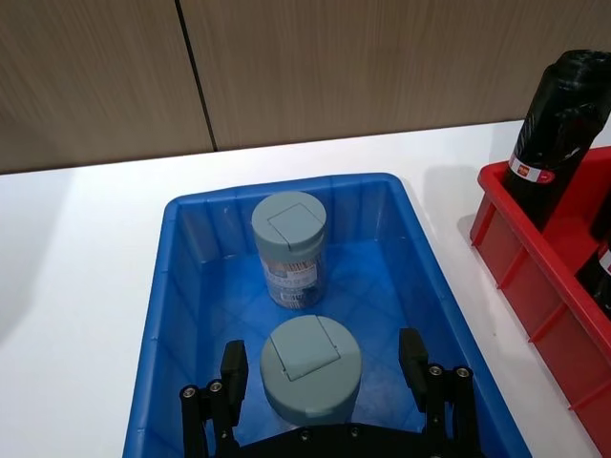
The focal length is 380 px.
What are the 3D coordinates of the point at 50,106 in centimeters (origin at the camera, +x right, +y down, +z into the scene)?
(-25.6, -11.8, 37.0)

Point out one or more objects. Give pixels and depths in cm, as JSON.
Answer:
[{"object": "blue box", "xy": [182, 287], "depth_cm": 24.7}]

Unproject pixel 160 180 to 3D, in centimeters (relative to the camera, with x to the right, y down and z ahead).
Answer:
(-15.5, -4.7, 39.9)

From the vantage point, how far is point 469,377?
5.84 inches

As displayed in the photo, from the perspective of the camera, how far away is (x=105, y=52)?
0.34 metres

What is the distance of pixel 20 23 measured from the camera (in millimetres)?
319

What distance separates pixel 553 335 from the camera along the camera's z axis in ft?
0.79

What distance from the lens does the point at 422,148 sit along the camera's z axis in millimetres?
433

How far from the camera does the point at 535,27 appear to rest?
39.0cm

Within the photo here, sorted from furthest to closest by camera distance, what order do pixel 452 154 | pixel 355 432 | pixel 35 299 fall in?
pixel 452 154, pixel 35 299, pixel 355 432

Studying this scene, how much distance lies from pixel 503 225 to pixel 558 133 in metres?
0.08

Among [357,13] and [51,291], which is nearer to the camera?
[51,291]

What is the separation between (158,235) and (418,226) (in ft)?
0.76

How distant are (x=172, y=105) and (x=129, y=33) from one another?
0.245ft

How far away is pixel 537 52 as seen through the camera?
411mm

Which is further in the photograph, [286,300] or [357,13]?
[357,13]

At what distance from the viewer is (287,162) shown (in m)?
0.42

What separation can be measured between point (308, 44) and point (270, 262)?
0.24m
